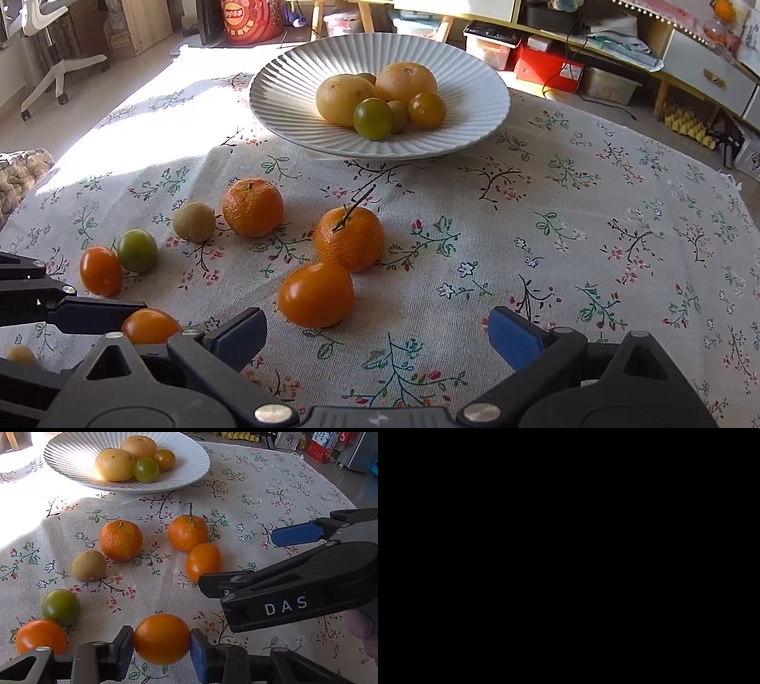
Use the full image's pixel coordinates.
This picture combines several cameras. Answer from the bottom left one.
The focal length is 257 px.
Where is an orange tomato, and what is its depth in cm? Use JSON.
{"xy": [161, 639], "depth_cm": 13.7}
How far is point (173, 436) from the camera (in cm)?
34.3
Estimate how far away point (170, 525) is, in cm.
23.6
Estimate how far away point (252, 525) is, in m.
0.277
